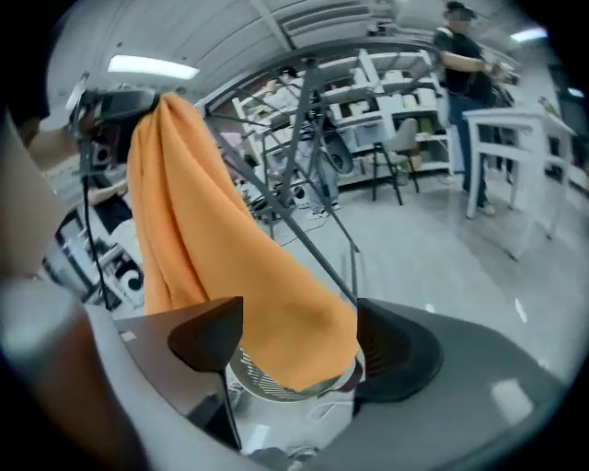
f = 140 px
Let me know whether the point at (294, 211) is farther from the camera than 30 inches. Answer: yep
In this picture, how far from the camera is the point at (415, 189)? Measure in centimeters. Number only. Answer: 137.8
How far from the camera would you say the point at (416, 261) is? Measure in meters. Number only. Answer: 0.643
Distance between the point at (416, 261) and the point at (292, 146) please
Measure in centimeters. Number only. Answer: 86.0
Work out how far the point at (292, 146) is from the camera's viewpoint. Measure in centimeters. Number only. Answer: 29.4
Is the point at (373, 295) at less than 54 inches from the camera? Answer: yep
